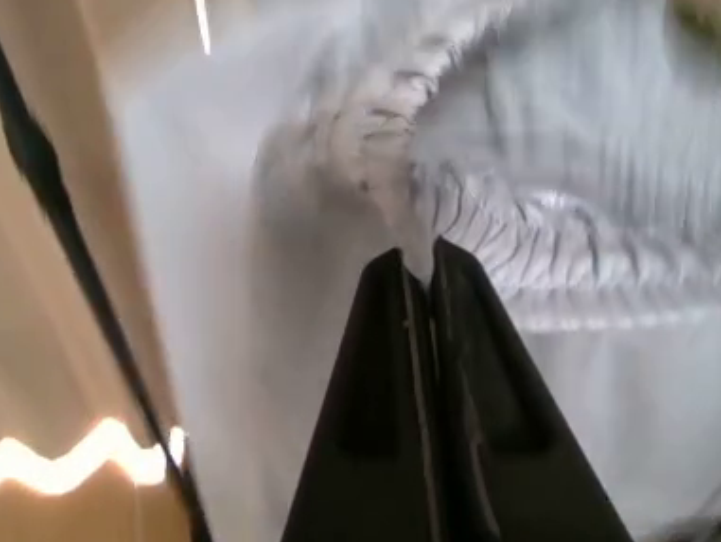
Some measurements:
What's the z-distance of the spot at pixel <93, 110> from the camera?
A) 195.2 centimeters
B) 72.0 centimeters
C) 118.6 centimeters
B
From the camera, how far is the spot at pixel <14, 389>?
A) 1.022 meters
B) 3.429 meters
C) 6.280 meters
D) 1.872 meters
A
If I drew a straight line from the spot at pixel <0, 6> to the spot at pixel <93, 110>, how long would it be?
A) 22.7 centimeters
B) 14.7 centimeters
B
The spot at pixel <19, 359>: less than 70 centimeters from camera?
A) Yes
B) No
B
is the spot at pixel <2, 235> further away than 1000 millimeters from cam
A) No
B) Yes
A
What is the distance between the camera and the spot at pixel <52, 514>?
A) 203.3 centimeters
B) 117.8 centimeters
B
